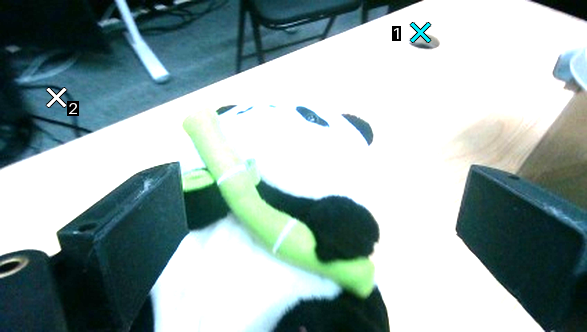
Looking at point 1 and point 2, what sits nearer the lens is point 1.
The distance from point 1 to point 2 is 62 inches.
